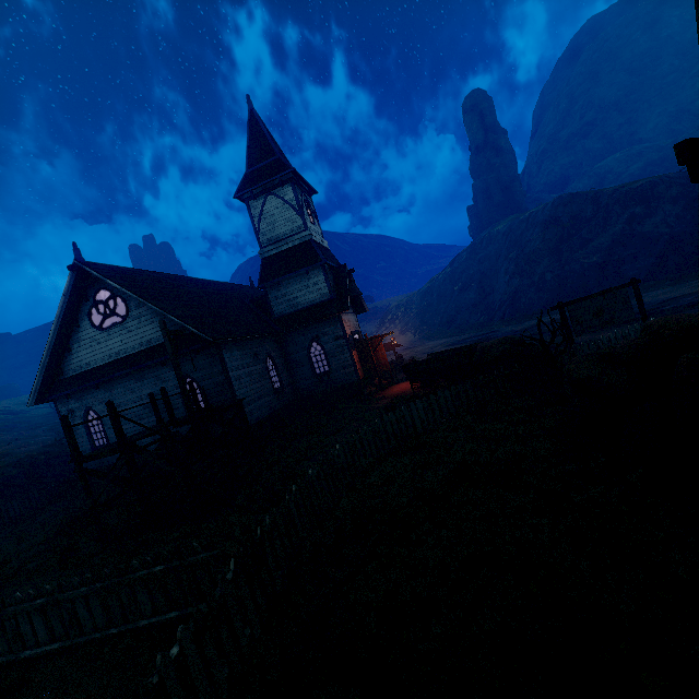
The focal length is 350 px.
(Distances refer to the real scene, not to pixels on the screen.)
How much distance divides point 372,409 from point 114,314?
41.7ft

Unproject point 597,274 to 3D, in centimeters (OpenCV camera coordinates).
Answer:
(2422, -729, 3406)

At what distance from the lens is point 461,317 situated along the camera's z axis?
171ft

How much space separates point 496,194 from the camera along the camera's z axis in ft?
222

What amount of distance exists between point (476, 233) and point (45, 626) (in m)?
79.4

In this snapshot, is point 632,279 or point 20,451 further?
point 20,451

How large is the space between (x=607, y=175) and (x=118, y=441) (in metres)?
88.4

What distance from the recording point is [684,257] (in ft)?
95.2

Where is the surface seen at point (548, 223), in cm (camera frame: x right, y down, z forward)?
(2534, -1604, 4444)

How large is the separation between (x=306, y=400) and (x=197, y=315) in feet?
26.5

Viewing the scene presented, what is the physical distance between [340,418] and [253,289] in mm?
17637

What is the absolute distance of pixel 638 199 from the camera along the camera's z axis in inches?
1330

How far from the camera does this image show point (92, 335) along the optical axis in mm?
16719

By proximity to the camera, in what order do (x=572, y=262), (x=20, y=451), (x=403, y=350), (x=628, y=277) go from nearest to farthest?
(x=20, y=451), (x=628, y=277), (x=572, y=262), (x=403, y=350)

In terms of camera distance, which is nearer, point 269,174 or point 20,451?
point 269,174

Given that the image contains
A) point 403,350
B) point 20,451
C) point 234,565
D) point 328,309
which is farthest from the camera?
point 403,350

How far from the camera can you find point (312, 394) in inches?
812

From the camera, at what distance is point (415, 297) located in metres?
69.7

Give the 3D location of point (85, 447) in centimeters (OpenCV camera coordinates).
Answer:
(-1321, 489, 1750)

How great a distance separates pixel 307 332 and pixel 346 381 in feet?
12.0

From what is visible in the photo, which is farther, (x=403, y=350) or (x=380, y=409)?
(x=403, y=350)

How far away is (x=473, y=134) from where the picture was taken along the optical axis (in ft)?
230

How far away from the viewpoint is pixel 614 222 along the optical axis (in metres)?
34.7
